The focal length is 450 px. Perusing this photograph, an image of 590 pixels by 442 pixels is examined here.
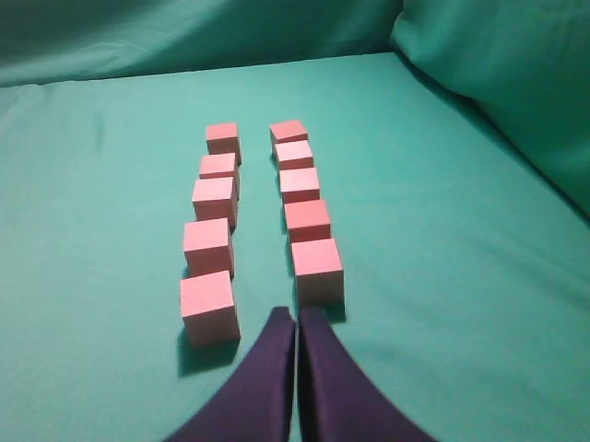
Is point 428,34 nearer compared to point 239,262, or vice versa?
point 239,262

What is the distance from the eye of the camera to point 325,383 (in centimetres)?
8.1

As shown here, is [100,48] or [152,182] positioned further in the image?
[100,48]

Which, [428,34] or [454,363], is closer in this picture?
[454,363]

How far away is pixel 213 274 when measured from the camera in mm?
274

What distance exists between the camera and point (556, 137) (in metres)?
0.353

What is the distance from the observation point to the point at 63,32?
624 millimetres

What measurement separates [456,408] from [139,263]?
0.720ft

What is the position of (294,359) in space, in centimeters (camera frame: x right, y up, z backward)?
(-0.1, -3.6, -10.5)

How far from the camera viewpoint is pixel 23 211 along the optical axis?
0.379 metres

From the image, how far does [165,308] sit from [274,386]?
223 millimetres

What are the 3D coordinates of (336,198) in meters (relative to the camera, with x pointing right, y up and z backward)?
(0.032, 0.005, -0.371)

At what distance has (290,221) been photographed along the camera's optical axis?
1.038 feet

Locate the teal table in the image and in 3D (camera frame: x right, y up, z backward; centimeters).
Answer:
[442, 275], at (9.6, -4.7, -29.8)

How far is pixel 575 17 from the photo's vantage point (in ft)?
1.026

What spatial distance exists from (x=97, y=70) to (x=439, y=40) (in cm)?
45.1

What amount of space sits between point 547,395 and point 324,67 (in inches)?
18.89

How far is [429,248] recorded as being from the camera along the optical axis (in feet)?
1.045
